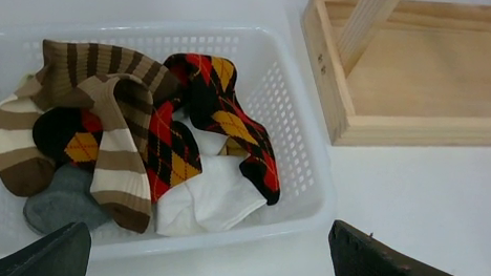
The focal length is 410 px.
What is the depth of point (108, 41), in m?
0.46
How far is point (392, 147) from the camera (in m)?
0.56
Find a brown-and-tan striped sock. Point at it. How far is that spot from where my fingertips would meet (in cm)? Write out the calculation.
Where the fingertips would meet: pixel (205, 231), depth: about 14.9 cm
Brown-and-tan striped sock: pixel (130, 112), depth: about 42.9 cm
Forward = object depth - fingertip depth = 42.9 - 14.9 = 28.0 cm
Right of the fingertips: about -7.6 cm
Down from the fingertips: about -8.8 cm
Distance = sqrt(forward^2 + right^2 + down^2) = sqrt(28.0^2 + (-7.6)^2 + (-8.8)^2) = 30.3 cm
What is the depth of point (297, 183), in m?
0.44
